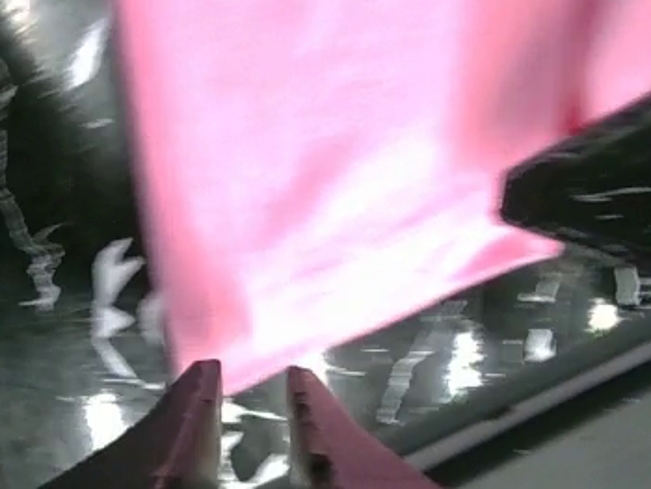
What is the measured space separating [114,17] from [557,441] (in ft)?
0.739

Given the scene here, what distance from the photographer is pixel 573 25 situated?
180 mm

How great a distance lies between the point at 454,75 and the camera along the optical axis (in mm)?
167

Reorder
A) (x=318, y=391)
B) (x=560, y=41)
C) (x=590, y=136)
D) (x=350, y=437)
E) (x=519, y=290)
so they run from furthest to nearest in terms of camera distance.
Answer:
(x=519, y=290) > (x=560, y=41) > (x=590, y=136) > (x=318, y=391) > (x=350, y=437)

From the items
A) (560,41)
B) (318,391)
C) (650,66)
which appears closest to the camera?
(318,391)

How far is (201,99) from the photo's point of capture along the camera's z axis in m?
0.137

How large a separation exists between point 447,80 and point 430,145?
1.5cm

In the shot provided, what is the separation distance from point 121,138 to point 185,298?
3.6 cm

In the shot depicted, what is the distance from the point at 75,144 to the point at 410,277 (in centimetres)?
8.7

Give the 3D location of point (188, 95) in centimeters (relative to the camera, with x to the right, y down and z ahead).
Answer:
(-2.6, -2.8, 13.5)

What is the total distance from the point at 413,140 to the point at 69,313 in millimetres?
85

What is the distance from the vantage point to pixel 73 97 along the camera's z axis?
0.129m

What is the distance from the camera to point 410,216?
175 millimetres

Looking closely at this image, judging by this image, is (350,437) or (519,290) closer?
(350,437)

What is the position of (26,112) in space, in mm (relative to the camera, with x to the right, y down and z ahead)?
(-53, -23, 125)

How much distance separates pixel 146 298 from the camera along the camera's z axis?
0.154m

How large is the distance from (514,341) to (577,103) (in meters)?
0.080

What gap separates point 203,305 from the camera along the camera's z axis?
0.154 meters

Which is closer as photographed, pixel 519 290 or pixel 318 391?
pixel 318 391

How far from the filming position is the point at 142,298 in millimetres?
154

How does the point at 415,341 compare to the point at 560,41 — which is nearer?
the point at 560,41

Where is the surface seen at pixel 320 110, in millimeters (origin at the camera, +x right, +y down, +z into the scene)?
(-1, -27, 152)

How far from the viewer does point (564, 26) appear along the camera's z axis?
17.8 centimetres
